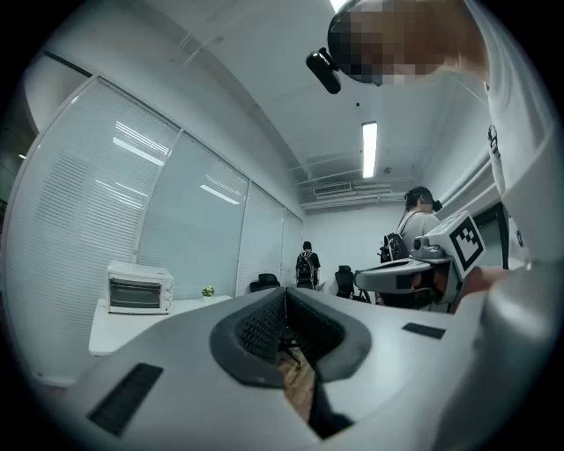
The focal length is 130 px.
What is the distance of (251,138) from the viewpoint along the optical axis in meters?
1.891

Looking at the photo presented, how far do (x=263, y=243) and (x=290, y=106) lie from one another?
214.1 centimetres

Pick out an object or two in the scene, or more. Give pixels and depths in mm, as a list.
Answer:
- person (308, 262): 2140 mm

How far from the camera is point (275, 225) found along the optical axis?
2.336m

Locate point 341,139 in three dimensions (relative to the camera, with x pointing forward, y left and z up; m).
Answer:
(2.055, -1.051, 1.528)

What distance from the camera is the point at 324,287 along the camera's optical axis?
2930 millimetres

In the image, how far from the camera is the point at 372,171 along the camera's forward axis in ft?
6.376

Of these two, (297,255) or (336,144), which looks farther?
(297,255)

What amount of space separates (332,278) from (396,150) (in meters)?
3.104

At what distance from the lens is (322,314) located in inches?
2.58

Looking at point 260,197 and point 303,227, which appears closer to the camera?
point 260,197

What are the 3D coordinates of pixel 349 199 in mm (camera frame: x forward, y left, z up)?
(2853, -1524, 557)

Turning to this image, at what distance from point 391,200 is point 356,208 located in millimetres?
887

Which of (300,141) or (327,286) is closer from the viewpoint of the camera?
(300,141)

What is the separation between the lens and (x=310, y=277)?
2.036m

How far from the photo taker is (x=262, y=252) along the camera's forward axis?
6.385ft

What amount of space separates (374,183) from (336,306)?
350.9 centimetres

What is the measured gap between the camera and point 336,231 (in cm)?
324.6
